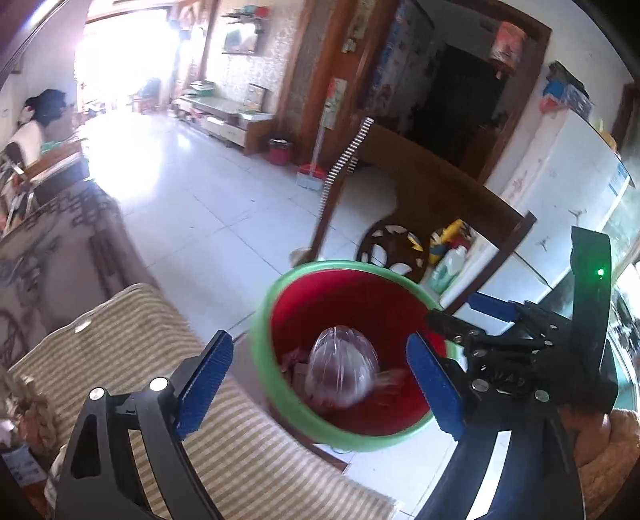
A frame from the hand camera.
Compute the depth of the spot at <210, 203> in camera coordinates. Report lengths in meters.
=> Estimated at 1.60 m.
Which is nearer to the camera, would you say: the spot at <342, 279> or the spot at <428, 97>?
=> The spot at <342, 279> is nearer.
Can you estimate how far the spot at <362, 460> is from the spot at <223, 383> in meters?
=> roughly 0.84 m
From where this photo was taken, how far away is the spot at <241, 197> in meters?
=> Depth: 1.73 m.
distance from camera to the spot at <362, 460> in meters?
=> The depth is 0.73 m.
